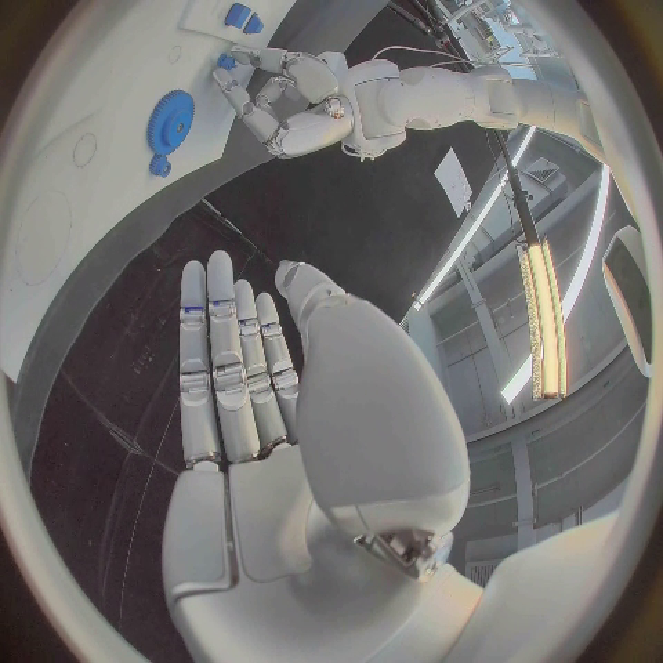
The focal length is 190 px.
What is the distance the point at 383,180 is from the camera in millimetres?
808

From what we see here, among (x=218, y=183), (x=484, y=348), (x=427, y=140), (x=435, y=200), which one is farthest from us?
(x=484, y=348)

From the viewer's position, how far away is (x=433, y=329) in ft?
9.972

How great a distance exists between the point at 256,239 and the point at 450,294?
10.602 feet

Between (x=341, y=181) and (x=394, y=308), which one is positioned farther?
(x=394, y=308)

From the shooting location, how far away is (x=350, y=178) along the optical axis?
2.604 ft

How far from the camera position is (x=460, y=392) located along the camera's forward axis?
233.5 centimetres

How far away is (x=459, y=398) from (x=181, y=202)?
3.242 meters

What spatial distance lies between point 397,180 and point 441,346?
279.8 cm

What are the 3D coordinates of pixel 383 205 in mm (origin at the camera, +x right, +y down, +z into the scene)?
(304, -526, 863)

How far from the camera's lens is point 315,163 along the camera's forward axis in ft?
2.398

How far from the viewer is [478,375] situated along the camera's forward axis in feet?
7.073

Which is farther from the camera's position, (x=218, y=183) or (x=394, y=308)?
(x=394, y=308)

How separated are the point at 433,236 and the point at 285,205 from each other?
85.1cm

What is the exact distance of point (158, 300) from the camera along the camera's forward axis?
51.1cm

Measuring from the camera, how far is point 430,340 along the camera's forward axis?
2.734 metres

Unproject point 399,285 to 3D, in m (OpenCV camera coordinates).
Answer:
(0.452, -0.220, 1.061)

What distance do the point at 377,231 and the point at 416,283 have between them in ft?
1.234

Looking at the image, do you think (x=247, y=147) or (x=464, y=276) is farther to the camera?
(x=464, y=276)

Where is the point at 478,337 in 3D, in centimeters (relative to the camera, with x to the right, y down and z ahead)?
(238.1, 8.8, 231.3)

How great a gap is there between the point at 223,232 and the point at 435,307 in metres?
3.449

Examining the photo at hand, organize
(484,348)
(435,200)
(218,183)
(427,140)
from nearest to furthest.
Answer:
(218,183), (427,140), (435,200), (484,348)

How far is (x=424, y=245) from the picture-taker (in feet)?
3.185
